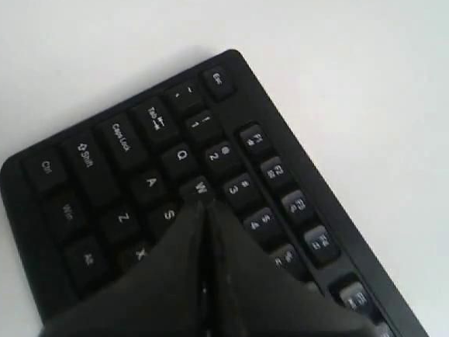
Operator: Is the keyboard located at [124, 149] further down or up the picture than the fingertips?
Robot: up
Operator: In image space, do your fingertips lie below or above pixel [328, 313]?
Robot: above
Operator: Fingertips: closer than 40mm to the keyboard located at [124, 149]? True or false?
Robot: false
